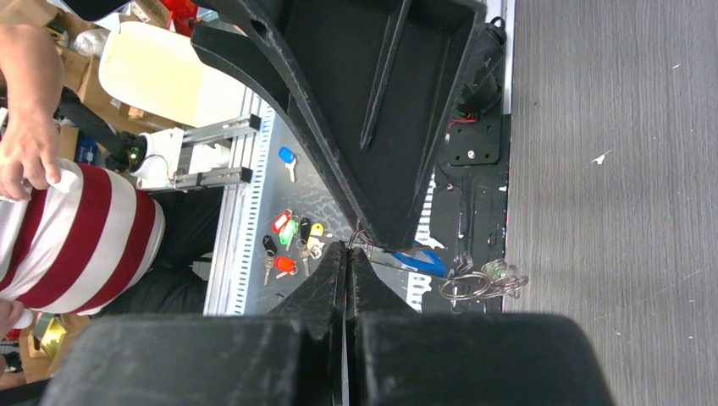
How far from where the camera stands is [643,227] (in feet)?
1.260

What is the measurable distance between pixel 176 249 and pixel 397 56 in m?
0.962

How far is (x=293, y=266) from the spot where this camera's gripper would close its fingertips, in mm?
512

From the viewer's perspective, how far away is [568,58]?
0.458 metres

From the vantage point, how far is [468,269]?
0.475 meters

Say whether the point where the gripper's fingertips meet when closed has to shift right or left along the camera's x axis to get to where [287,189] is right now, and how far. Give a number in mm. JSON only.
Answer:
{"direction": "left", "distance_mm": 124}

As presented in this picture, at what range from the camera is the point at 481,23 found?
0.367 ft

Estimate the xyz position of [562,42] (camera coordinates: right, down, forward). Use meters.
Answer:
(0.268, -0.212, 0.467)

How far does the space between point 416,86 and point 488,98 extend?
397mm

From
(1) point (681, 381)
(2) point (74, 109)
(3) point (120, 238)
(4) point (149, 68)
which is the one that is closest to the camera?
(1) point (681, 381)

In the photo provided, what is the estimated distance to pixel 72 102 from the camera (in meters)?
0.739

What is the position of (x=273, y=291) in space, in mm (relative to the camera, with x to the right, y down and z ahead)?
(-147, 152, 663)

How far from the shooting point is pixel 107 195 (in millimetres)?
793

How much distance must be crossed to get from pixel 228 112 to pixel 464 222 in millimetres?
1241

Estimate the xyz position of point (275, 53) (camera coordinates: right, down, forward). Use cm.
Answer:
(-2.4, -4.6, 11.0)

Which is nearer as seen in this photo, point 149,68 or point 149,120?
point 149,68

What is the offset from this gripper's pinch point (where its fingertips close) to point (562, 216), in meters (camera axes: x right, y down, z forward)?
(0.248, -0.007, 0.279)

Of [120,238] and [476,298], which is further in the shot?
[120,238]

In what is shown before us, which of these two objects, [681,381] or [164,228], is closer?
[681,381]

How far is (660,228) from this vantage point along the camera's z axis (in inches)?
14.79

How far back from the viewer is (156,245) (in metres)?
0.895

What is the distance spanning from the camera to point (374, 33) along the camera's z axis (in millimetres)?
114

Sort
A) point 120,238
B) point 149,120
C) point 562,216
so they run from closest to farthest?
point 562,216, point 120,238, point 149,120

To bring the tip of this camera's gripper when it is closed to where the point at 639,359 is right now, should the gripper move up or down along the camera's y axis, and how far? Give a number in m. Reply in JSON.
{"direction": "down", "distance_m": 0.136}

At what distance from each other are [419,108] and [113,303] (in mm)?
1030

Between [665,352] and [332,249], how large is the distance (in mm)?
404

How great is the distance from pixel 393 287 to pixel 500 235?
16.7 cm
